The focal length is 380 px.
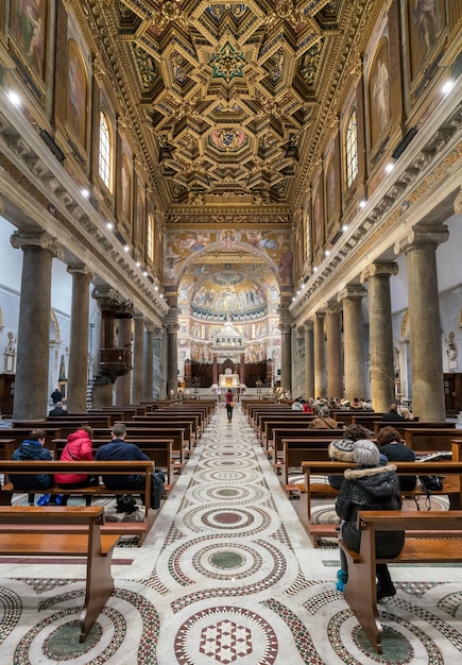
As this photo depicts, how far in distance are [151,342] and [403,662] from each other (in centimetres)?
1899

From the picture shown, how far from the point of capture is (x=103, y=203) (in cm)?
1186

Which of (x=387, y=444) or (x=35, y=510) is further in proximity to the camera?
(x=387, y=444)

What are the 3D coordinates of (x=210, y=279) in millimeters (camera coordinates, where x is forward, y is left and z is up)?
(38031, 2042, 5319)

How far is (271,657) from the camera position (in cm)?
214

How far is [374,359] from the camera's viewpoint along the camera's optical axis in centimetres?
1019

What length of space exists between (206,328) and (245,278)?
647 cm

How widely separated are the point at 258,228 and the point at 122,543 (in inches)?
847

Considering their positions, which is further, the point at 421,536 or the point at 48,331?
the point at 48,331

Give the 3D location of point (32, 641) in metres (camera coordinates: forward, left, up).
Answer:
(2.24, 1.19, -1.84)

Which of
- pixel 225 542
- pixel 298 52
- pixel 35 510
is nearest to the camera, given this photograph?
pixel 35 510

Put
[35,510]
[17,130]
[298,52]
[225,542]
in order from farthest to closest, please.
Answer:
1. [298,52]
2. [17,130]
3. [225,542]
4. [35,510]

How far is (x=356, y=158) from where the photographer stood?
11891mm

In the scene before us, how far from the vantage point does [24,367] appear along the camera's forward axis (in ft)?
25.7

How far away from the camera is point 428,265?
26.0 ft

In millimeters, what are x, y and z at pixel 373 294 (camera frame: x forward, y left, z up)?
(10391, -3934, 1042)

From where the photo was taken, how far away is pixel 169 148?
18.5 meters

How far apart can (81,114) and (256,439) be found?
996 centimetres

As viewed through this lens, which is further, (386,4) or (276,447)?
(386,4)

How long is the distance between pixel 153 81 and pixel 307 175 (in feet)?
27.3

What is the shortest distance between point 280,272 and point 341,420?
15.9m

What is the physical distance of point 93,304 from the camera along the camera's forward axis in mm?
21969

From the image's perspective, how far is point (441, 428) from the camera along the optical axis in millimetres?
6262
